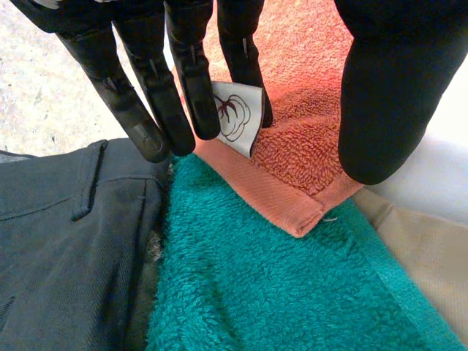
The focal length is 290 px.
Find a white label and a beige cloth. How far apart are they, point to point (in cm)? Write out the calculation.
White label: at (235, 118), depth ≈ 14.3 cm
Beige cloth: at (431, 256), depth ≈ 8.4 cm
Difference in the image plane ≈ 7.8 cm
Depth difference = 14.3 − 8.4 = 5.9 cm
Straight-line distance = √(difference in the image plane² + depth difference²) = √(7.8² + 5.9²) = 9.8 cm
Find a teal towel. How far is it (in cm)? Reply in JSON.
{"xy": [255, 293], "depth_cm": 10.1}
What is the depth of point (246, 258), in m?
0.112
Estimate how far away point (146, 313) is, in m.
0.102
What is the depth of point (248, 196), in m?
0.131
